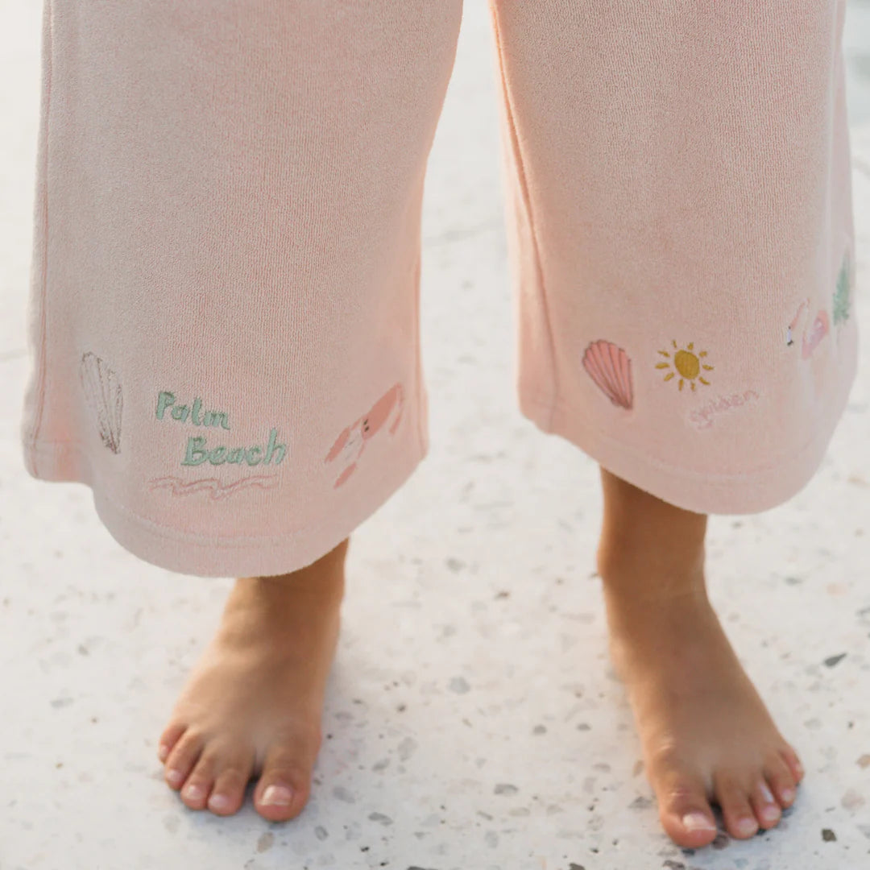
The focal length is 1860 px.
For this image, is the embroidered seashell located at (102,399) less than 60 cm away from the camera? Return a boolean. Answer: false
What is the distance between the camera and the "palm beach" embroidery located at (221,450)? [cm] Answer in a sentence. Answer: The camera is separated from the "palm beach" embroidery located at (221,450) by 73.9 cm.
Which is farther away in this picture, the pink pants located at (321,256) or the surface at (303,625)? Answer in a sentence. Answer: Measured from the camera, the farther of the pink pants located at (321,256) and the surface at (303,625) is the surface at (303,625).
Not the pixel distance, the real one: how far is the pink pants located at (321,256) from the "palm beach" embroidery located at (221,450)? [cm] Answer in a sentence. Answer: The actual distance between the pink pants located at (321,256) and the "palm beach" embroidery located at (221,450) is close to 8.9 cm.
